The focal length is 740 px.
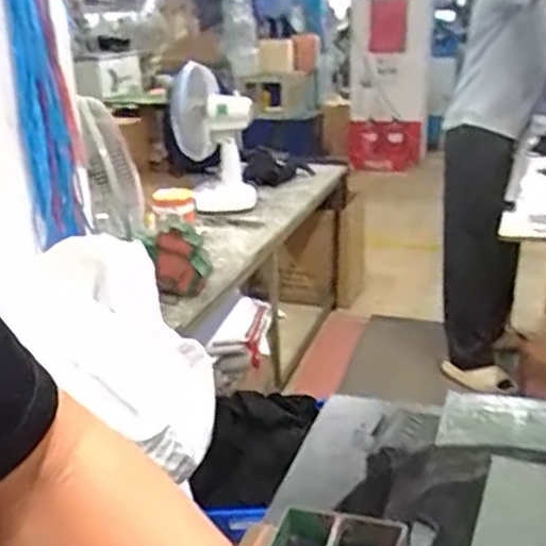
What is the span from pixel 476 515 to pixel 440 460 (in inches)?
3.74

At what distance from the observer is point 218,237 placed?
102.70 inches

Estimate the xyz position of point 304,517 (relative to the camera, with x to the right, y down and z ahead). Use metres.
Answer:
(0.029, 0.220, 0.655)

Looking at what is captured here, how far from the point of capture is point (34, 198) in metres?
1.393

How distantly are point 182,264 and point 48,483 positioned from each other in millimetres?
1663

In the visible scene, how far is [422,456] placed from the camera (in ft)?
2.452

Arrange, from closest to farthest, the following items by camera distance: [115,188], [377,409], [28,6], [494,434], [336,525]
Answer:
[336,525] < [494,434] < [377,409] < [28,6] < [115,188]

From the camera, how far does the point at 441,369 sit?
2627mm

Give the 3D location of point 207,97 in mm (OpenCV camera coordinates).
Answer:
(-245, -647, 2744)

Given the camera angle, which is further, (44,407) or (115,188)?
(115,188)

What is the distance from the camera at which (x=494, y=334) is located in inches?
106.75

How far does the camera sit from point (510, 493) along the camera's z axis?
0.671 m

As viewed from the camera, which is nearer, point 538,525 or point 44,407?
point 44,407

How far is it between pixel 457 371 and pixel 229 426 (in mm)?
918

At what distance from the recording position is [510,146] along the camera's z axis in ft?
7.259

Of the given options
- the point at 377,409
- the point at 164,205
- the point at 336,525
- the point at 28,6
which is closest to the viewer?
the point at 336,525

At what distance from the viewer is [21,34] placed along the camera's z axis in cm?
130.7

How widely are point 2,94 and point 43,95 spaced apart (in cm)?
8.5

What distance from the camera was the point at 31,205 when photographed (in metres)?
1.340

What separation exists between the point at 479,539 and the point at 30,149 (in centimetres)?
108.1

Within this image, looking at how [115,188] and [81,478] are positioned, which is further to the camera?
[115,188]

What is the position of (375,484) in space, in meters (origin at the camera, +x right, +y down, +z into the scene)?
(0.101, 0.210, 0.726)

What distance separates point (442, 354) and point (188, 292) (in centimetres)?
105.0
